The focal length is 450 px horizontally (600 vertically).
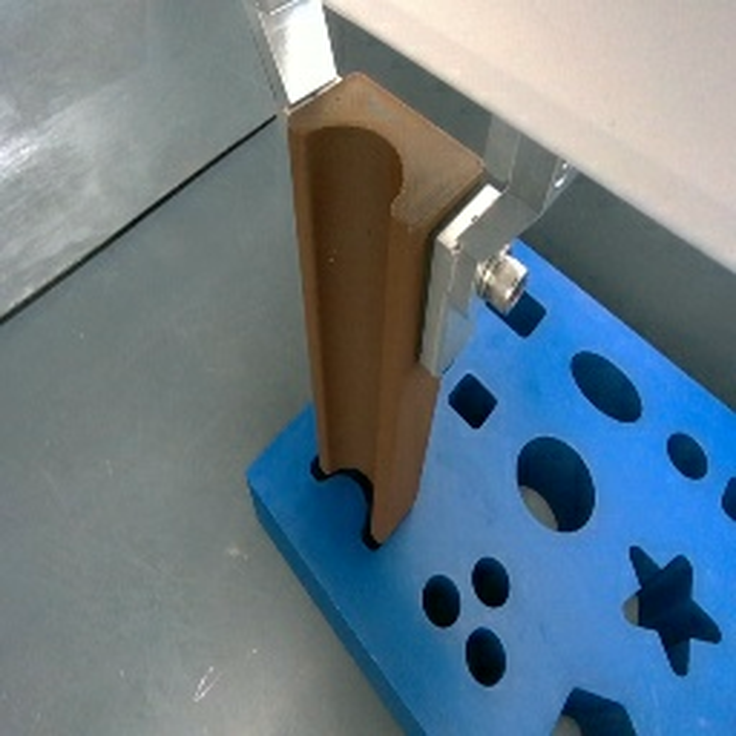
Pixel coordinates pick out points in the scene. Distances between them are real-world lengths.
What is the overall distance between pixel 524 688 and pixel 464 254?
0.549 feet

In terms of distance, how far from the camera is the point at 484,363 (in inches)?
11.01

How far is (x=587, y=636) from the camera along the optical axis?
0.693 feet

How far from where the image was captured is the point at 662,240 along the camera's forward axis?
303 mm

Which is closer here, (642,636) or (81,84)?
(642,636)

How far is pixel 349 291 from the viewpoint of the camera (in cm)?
16.2

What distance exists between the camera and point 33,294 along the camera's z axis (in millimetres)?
349

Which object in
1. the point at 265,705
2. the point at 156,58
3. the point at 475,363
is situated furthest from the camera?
the point at 156,58

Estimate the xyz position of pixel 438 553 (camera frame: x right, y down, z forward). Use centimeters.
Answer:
(4.0, 7.0, 22.6)

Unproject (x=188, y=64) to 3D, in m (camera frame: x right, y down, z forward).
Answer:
(-0.160, -0.213, 0.417)

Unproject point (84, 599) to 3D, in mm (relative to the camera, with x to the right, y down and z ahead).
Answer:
(-159, 101, 257)

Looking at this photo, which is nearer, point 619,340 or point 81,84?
point 619,340

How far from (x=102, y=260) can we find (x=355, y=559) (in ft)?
0.98

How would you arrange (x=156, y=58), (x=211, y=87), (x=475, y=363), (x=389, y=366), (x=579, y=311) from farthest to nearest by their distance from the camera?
(x=211, y=87), (x=156, y=58), (x=579, y=311), (x=475, y=363), (x=389, y=366)

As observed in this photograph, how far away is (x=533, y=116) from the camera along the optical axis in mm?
73

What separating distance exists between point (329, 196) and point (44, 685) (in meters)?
0.25

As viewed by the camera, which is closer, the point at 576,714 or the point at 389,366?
the point at 389,366

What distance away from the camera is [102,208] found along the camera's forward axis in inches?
14.76

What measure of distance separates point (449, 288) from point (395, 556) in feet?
0.46

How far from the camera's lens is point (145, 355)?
1.096 ft

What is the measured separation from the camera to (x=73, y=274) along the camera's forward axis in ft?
1.20

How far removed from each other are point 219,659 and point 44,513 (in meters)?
0.14

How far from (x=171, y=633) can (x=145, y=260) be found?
0.764 ft
